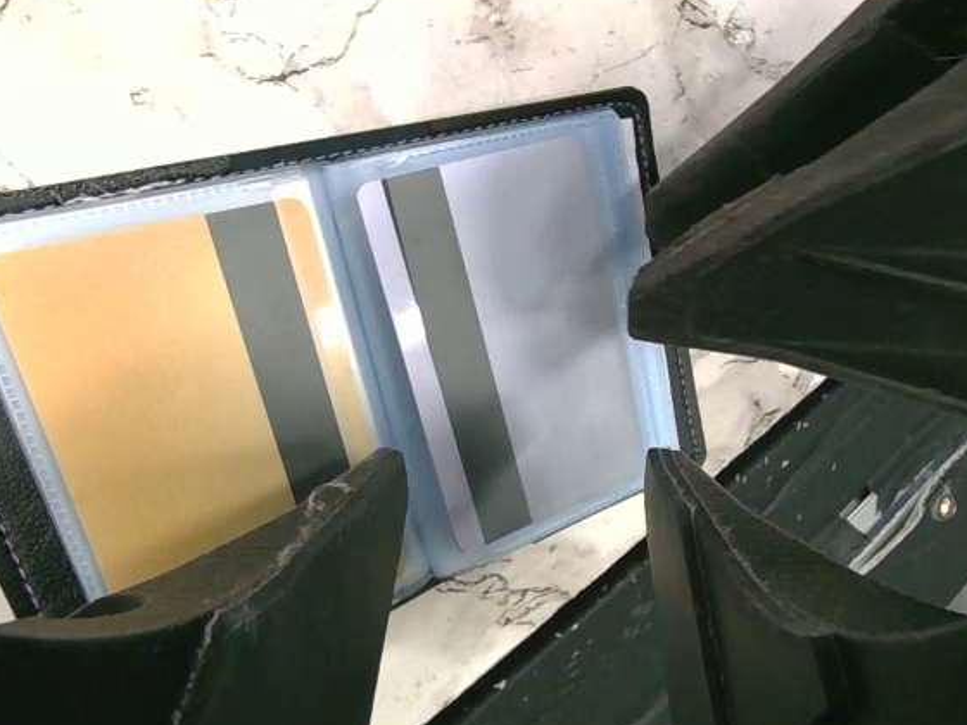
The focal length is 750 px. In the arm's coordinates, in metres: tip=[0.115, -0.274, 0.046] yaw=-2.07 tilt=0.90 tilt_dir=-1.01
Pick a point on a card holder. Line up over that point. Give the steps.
Card holder: pixel (173, 344)
Spot straight below the gripper: (466, 440)
Gap right in the image ≈ -0.060 m
Gap up in the image ≈ 0.024 m
Image right, in the arm's axes = (cos(yaw), sin(yaw)) = (cos(-2.07), sin(-2.07)) = (-0.479, -0.878)
Image up, in the arm's axes = (-sin(yaw), cos(yaw)) = (0.878, -0.479)
Move = gap right · image right + gap up · image up = -0.060 · (-0.479, -0.878) + 0.024 · (0.878, -0.479) = (0.050, 0.041) m
New position = tip + move = (0.115, -0.274) + (0.050, 0.041) = (0.165, -0.233) m
Length of the move = √(0.050² + 0.041²) = 0.065 m
Lined up to begin with (within 0.02 m)? 0.065 ≥ 0.02, so no
